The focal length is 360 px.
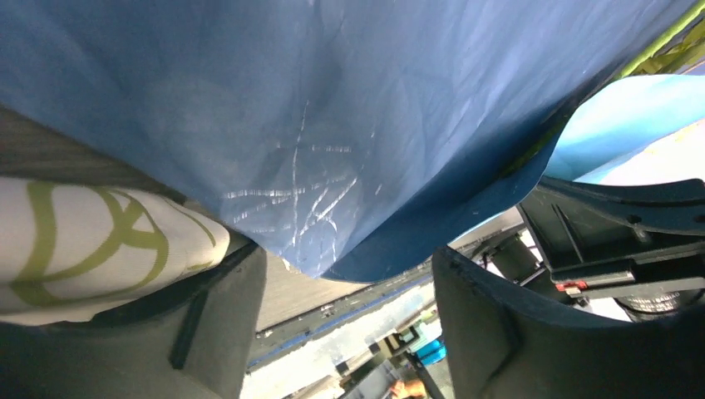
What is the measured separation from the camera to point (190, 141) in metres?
0.081

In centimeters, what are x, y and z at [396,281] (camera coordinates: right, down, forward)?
(5.1, 8.9, 40.4)

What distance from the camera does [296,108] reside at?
9.3 cm

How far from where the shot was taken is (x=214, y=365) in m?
0.092

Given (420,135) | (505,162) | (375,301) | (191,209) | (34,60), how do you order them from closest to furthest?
(34,60), (191,209), (420,135), (505,162), (375,301)

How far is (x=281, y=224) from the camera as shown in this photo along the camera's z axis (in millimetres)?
123

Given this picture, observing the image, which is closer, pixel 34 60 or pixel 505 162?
pixel 34 60

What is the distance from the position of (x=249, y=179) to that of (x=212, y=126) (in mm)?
22

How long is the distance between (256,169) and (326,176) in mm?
27

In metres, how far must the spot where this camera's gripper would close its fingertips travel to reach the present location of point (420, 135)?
0.053

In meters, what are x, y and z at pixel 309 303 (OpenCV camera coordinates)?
(-0.033, 0.078, 0.276)

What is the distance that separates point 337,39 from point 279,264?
126 mm

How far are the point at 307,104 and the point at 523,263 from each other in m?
0.583

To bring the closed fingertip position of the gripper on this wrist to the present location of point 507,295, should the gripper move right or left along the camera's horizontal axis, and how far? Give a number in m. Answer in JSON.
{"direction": "right", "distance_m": 0.040}

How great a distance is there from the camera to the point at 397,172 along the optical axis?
0.466ft

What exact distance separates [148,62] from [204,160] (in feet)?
0.091

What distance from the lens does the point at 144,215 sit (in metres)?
0.082

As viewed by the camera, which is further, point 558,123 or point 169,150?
point 558,123

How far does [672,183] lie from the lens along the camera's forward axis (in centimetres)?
24.0

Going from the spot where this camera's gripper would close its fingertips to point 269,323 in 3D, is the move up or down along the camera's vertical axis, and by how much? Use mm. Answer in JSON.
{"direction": "down", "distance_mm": 71}

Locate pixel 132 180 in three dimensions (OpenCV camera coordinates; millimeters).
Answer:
(-52, -5, 84)

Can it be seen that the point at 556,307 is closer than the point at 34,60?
No

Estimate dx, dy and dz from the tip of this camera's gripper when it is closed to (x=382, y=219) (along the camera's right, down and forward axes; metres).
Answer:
(0.016, -0.010, 0.011)

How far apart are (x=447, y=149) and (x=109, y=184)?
123mm

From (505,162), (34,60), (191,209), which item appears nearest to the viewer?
(34,60)

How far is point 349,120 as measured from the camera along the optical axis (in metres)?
0.108

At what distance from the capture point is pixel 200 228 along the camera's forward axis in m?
0.099
